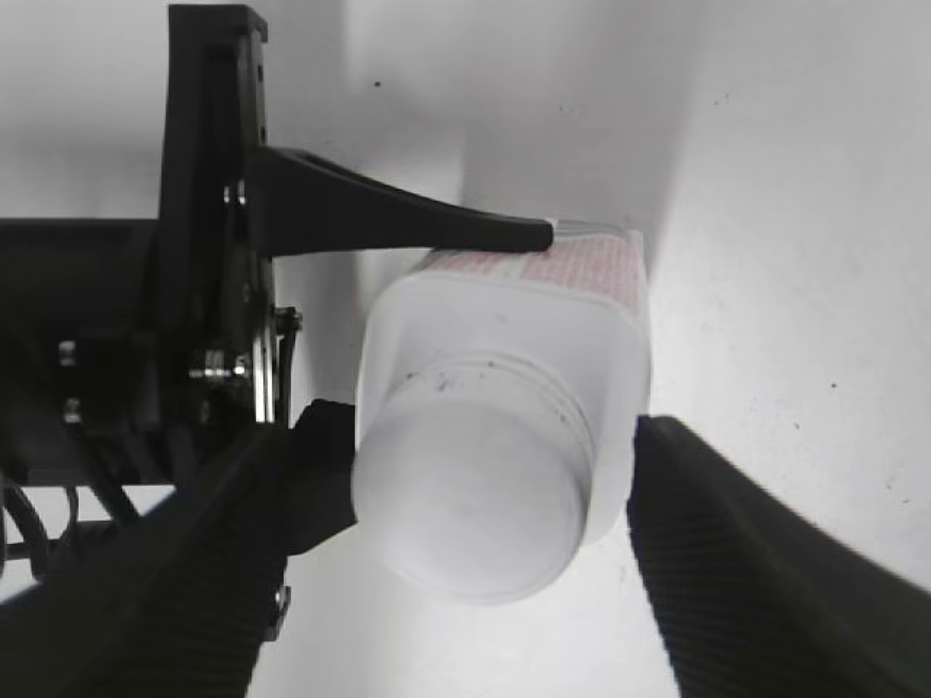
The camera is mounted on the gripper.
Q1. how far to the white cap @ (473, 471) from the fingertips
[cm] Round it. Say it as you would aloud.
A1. two centimetres

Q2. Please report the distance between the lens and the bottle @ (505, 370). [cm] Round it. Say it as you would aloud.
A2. eleven centimetres

